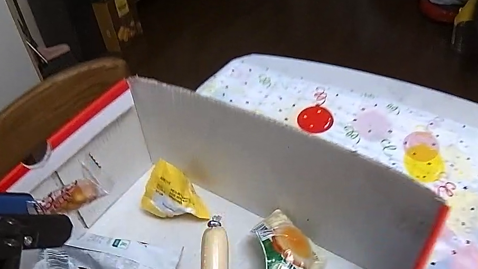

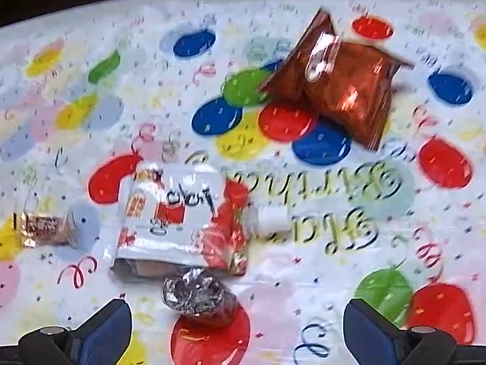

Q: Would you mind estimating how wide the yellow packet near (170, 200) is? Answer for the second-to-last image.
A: Edge to edge, the yellow packet near (170, 200) spans 4 centimeters.
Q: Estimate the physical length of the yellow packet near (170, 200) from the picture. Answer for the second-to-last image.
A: The longest measurement of the yellow packet near (170, 200) is around 6 centimeters.
